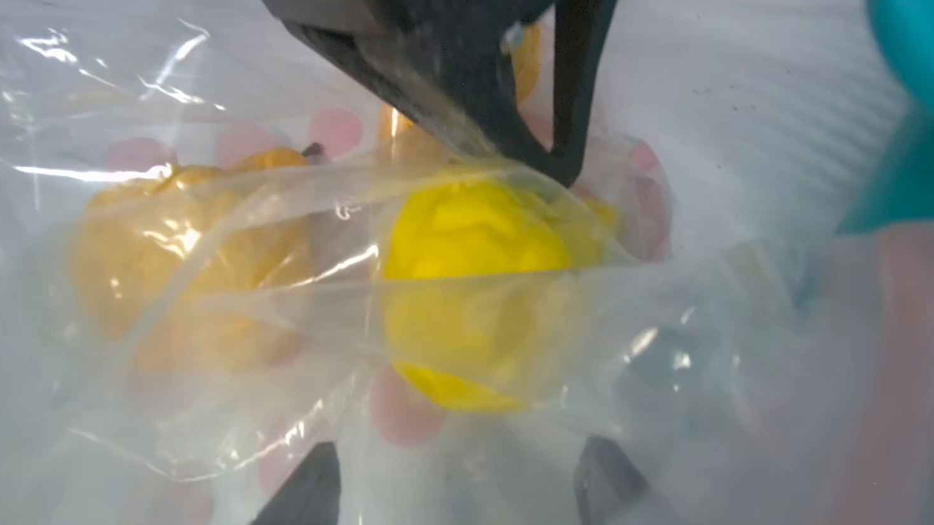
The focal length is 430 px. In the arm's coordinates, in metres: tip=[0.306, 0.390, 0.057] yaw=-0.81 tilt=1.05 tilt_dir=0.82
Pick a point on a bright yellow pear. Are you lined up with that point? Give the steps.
Bright yellow pear: at (471, 272)
Going straight down, the gripper lands at: (474, 479)
Offset right in the picture ≈ 0.004 m
Offset up in the picture ≈ 0.039 m
Picture right, in the arm's axes = (cos(yaw), sin(yaw)) = (cos(-0.81), sin(-0.81)) = (0.689, -0.724)
Picture up, in the arm's axes = (-sin(yaw), cos(yaw)) = (0.724, 0.689)
Move = offset right × picture right + offset up × picture up = 0.004 × (0.689, -0.724) + 0.039 × (0.724, 0.689) = (0.031, 0.024) m
Target = tip + move = (0.306, 0.390) + (0.031, 0.024) = (0.337, 0.414) m
Length of the move = √(0.031² + 0.024²) = 0.039 m
Lined up (within 0.02 m)? 0.039 ≥ 0.02, so no
